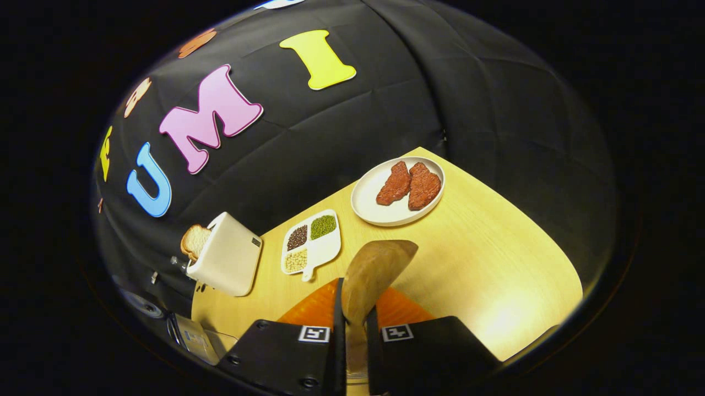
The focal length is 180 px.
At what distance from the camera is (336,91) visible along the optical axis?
18.12 inches

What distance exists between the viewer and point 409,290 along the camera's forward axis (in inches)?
8.12

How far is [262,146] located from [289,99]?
0.625 feet

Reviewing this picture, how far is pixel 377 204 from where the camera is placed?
0.363 m

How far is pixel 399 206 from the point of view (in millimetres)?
327

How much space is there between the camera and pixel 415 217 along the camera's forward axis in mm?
273

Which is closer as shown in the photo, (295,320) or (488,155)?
(295,320)

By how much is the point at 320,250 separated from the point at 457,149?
2.324 ft

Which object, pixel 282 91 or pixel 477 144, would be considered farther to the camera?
pixel 477 144

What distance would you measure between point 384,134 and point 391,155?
99 millimetres

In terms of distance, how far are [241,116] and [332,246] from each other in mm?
514

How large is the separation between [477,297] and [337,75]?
2.289 ft

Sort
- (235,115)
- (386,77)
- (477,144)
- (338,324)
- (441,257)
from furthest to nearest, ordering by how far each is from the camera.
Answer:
(477,144) → (386,77) → (235,115) → (441,257) → (338,324)

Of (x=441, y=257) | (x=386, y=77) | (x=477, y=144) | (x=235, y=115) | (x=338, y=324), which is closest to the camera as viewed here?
(x=338, y=324)

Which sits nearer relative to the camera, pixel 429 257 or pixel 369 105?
pixel 429 257

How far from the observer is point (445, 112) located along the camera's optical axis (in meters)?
0.554

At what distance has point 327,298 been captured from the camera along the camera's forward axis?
10.0 cm

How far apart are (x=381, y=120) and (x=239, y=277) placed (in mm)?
701

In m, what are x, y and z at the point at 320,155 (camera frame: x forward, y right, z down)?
(0.562, -0.109, -0.178)

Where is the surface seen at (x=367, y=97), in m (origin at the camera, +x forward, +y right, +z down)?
(0.498, 0.048, -0.403)

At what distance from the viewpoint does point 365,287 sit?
3.40 inches

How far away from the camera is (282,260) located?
369 millimetres

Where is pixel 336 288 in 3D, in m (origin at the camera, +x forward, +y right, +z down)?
(0.115, -0.013, 0.072)
